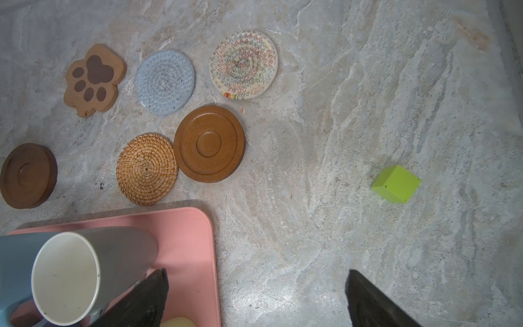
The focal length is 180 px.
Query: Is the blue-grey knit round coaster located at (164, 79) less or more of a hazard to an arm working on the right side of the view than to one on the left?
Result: less
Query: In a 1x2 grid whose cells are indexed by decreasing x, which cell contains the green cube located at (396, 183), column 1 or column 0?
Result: column 0
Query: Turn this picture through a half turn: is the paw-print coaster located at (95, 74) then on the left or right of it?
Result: right
